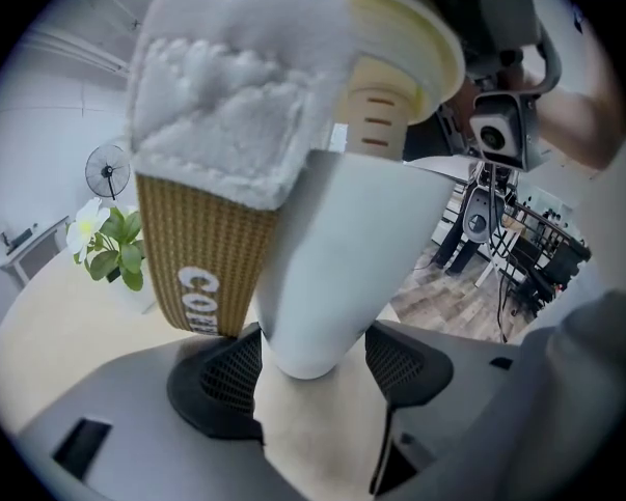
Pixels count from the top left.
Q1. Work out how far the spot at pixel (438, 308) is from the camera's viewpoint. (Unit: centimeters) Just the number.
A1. 114.3

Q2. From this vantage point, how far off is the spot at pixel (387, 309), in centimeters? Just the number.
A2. 19.1

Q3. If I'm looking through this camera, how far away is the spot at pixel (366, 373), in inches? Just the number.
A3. 5.0

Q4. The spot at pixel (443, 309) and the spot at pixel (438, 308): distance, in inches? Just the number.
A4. 2.3

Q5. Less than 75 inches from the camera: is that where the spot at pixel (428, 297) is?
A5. Yes.

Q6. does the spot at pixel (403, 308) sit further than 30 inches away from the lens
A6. Yes.

